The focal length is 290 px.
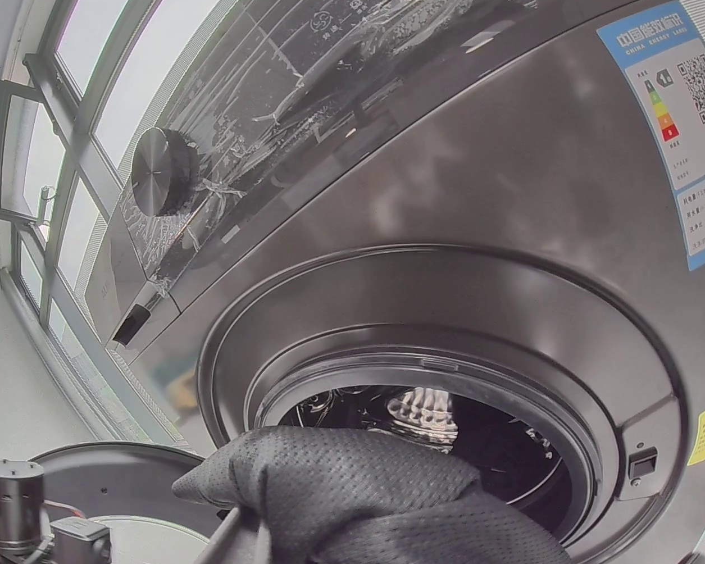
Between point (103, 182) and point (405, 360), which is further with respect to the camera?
point (103, 182)

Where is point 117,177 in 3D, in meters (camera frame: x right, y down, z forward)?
(-1.169, -0.592, 1.171)

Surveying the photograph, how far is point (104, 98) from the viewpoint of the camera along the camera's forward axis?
101.1cm

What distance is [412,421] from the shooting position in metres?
0.547

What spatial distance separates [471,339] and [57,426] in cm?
386.8

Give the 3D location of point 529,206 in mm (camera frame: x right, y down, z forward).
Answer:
(76, -33, 119)

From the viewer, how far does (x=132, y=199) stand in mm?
193

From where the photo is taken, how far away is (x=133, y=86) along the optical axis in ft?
3.228

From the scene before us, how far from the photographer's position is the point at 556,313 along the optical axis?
13.5cm

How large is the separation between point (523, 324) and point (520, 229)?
51 mm

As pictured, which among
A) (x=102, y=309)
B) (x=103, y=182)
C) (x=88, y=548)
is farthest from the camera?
(x=103, y=182)

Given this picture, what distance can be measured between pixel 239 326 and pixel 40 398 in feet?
12.331

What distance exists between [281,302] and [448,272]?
0.337 ft

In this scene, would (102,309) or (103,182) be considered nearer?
(102,309)

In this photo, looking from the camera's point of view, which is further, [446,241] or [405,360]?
[405,360]

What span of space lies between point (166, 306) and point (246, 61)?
0.645ft

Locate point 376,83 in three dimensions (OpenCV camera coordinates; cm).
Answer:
(1.3, -8.5, 11.6)

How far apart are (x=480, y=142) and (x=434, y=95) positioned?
1.04 inches

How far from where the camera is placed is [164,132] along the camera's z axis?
0.149 m

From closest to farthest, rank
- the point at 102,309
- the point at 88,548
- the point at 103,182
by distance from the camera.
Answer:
the point at 88,548
the point at 102,309
the point at 103,182

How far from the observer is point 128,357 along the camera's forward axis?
290 millimetres

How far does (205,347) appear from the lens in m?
0.223

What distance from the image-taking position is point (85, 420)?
84.25 inches
